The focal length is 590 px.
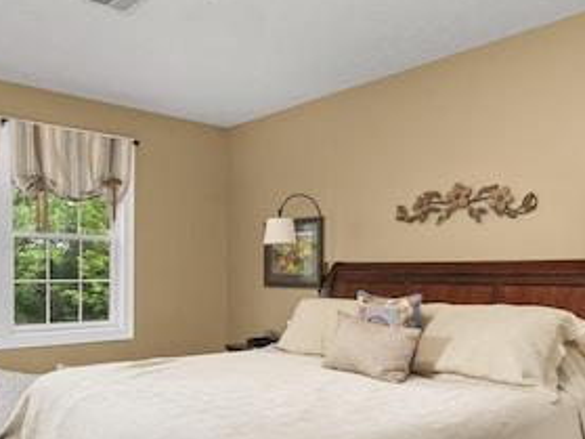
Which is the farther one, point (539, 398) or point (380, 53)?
point (380, 53)

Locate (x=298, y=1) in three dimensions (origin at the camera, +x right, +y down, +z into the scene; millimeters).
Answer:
(30, -1069, 3008)

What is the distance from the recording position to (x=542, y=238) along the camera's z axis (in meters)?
3.20

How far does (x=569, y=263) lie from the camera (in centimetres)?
301

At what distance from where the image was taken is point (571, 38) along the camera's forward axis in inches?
126

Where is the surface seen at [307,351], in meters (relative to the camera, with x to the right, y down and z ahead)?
(0.09, 0.78, 3.40)

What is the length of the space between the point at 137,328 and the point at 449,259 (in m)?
2.55

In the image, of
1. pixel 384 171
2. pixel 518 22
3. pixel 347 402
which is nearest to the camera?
pixel 347 402

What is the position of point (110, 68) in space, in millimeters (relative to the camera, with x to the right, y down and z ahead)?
(-1195, -974, 3924)

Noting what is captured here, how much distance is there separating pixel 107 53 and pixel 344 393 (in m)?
2.57

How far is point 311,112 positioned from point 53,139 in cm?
193

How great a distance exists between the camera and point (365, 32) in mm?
3403

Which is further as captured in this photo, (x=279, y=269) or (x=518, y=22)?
(x=279, y=269)

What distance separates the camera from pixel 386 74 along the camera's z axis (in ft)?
13.4

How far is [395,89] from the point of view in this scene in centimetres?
406

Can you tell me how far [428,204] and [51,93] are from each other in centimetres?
283

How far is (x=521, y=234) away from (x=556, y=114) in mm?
660

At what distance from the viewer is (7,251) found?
409 centimetres

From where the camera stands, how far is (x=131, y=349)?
183 inches

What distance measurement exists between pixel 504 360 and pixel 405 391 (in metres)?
0.47

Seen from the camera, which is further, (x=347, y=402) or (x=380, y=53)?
(x=380, y=53)

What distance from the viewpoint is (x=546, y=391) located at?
90.4 inches

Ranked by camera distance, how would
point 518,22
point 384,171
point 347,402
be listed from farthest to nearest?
point 384,171 > point 518,22 > point 347,402
